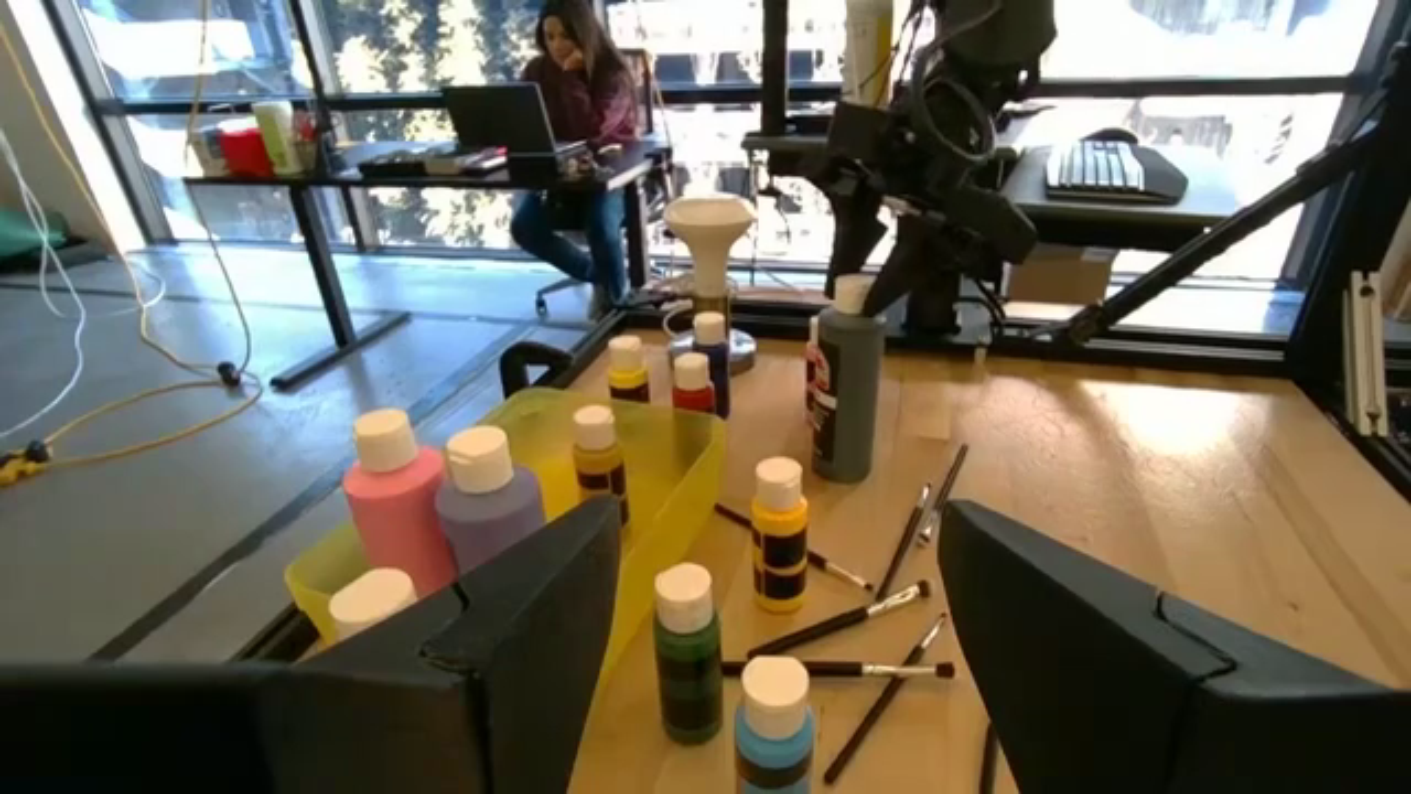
<question>What are the camera-frame x, y, z coordinates of the grey squeeze bottle, in cm? The axes are x right, y down, z forward.</question>
<answer>(9.9, -0.5, 54.1)</answer>
<question>Report the vector from the camera to the small paint bottles as three numbers in cm, with axes x right, y down, z forward.</question>
<answer>(3.9, 7.5, 42.4)</answer>
